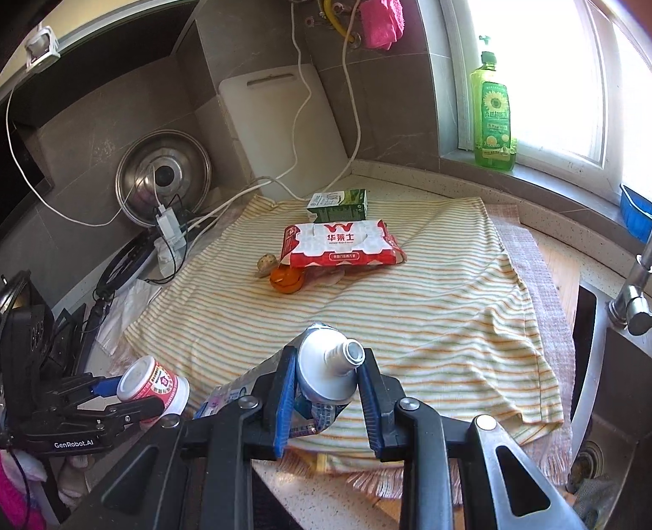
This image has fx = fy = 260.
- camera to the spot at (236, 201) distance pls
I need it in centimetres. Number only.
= 61.0
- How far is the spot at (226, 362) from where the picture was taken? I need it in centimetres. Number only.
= 27.5
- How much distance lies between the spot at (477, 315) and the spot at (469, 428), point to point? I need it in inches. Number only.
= 8.2
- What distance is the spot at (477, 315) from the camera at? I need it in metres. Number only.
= 0.235
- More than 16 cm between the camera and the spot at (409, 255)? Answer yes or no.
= yes
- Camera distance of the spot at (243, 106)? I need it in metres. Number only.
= 0.499
